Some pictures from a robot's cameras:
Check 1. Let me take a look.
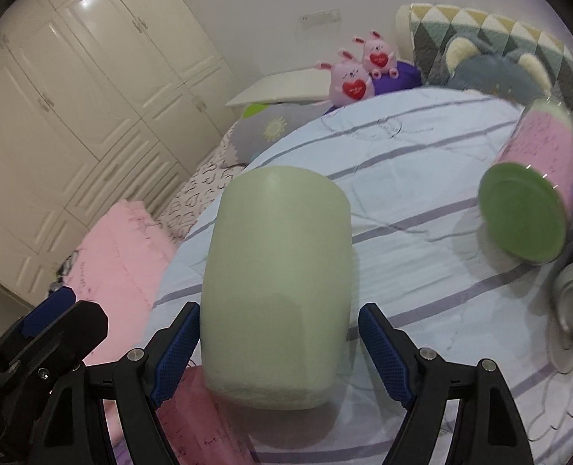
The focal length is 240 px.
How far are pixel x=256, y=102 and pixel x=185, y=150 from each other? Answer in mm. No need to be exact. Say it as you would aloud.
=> Seven hundred twenty-nine millimetres.
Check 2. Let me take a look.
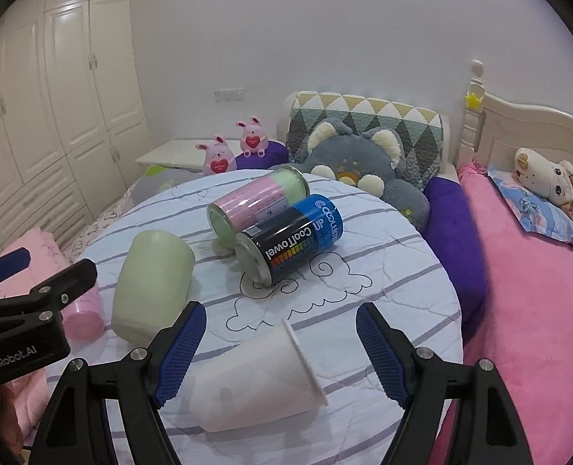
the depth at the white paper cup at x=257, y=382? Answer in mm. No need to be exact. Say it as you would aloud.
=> One hundred twenty-two millimetres.
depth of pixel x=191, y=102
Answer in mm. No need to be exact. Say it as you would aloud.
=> One thousand three hundred seventy-nine millimetres.
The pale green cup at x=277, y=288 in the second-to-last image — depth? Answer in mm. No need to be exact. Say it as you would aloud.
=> Eighty-eight millimetres.
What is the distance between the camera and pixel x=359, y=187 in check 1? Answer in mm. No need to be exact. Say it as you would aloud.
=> One hundred seventy-nine millimetres.
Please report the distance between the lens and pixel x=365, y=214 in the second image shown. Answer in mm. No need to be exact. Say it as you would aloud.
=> Three hundred forty-five millimetres.
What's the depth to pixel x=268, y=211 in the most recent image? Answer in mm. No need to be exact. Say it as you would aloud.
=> Two hundred ninety-two millimetres.
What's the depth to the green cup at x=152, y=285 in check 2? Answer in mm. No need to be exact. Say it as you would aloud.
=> One hundred eighty-seven millimetres.
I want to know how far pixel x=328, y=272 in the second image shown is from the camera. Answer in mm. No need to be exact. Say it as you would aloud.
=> Two hundred sixty-three millimetres.
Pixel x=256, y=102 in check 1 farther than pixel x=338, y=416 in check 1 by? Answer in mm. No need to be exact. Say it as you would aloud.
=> One thousand thirty-four millimetres.
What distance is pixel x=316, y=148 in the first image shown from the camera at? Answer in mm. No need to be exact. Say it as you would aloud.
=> Two hundred thirty millimetres.
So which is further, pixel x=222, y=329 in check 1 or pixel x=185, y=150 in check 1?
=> Pixel x=185, y=150 in check 1.
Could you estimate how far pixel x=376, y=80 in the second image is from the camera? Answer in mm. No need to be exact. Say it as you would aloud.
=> Eight hundred seventy-two millimetres.
